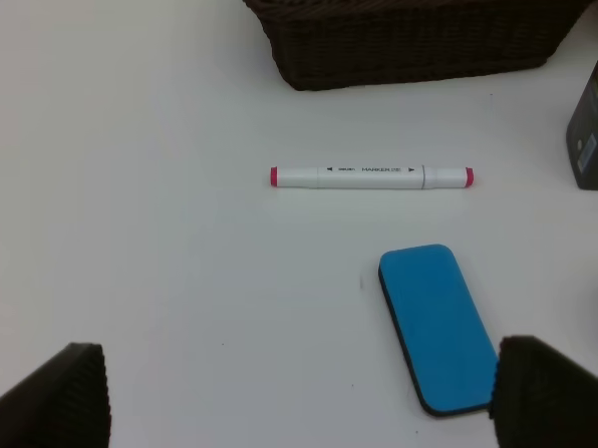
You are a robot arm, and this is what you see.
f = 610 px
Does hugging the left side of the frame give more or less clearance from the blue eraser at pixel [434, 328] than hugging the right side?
more
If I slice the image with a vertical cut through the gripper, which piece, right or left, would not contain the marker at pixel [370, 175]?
left
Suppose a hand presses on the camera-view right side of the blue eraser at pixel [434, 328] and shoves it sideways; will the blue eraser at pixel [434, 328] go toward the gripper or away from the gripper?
toward the gripper
